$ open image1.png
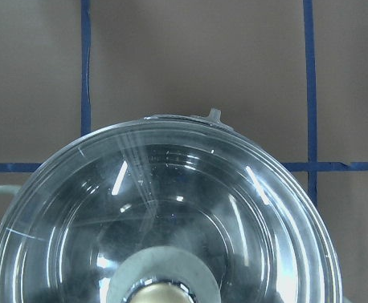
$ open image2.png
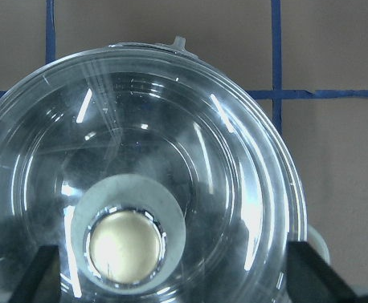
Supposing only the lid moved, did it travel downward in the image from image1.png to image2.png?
no
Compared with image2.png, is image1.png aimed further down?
no
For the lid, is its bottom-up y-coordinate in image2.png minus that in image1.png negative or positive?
positive
